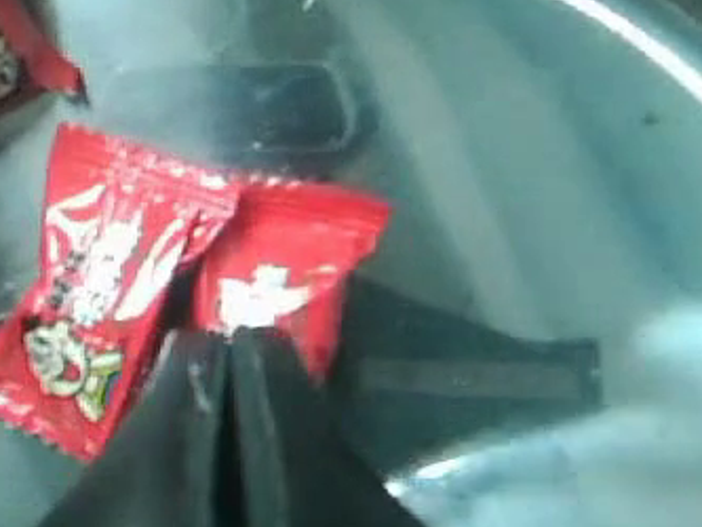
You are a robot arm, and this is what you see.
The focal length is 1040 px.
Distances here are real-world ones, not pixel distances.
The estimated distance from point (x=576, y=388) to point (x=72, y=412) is 7.1 cm.
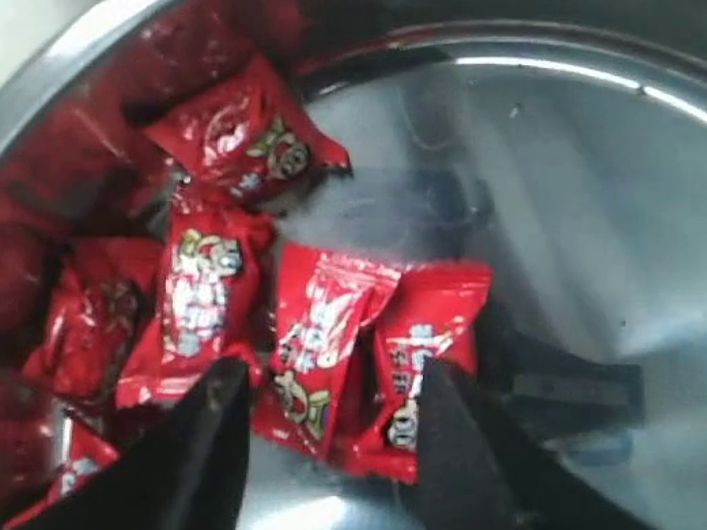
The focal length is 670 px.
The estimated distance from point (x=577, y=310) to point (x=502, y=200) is 2.8 cm.
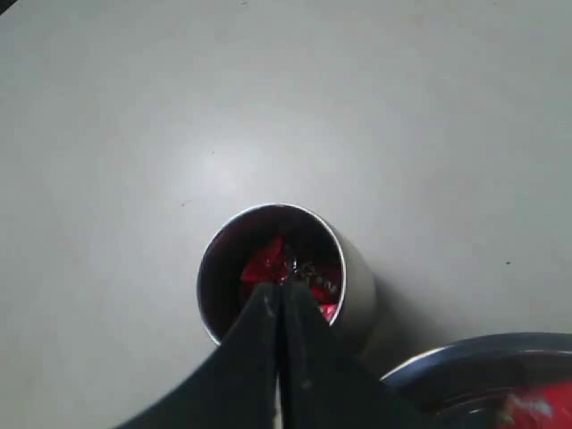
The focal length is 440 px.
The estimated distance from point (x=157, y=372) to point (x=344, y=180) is 16.1 cm.
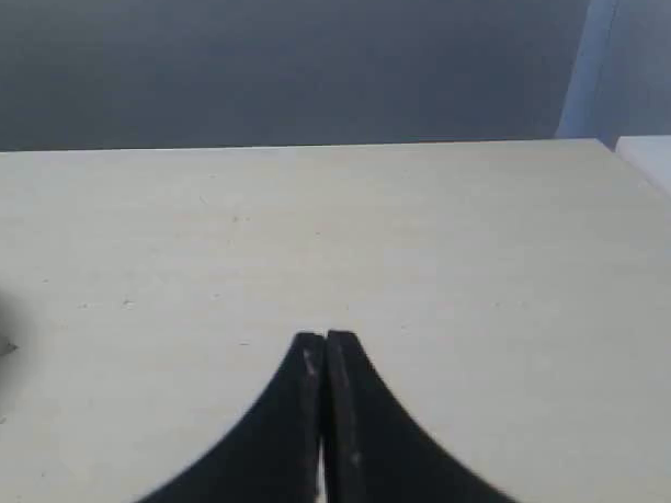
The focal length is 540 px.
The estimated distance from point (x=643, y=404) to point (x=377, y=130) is 58.6 cm.
